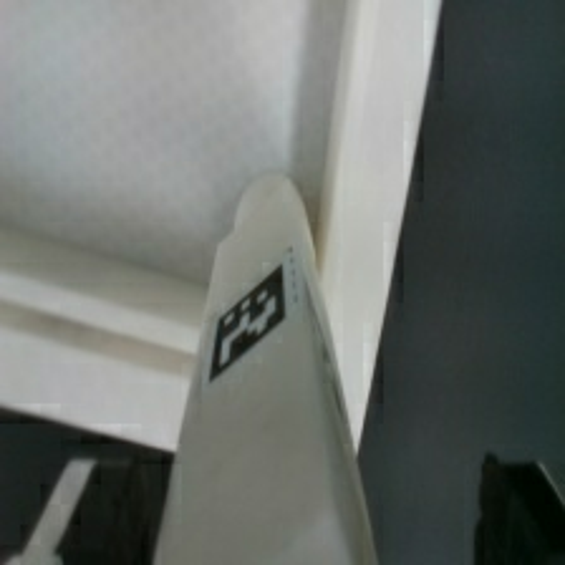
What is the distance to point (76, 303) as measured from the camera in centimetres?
14.9

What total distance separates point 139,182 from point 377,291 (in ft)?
0.33

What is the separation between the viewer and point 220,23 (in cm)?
15.8

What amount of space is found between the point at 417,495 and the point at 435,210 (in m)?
0.09

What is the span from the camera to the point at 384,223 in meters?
0.15

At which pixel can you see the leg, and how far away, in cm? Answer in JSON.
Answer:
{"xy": [266, 354], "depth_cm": 8.6}

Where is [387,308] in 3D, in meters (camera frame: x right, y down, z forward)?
(0.048, 0.008, 0.189)

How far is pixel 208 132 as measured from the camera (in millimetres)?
166

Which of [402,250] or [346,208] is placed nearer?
[346,208]

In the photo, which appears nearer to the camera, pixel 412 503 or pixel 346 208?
pixel 346 208

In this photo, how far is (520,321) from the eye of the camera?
0.20 metres

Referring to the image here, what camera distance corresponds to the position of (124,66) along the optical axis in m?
0.16

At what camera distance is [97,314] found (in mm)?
151

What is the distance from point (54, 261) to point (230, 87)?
0.08 metres

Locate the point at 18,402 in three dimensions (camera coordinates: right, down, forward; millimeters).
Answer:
(-103, 27, 154)

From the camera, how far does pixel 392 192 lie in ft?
0.49

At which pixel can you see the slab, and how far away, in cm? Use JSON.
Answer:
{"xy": [152, 127], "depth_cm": 16.4}

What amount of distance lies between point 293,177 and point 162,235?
5.9 centimetres
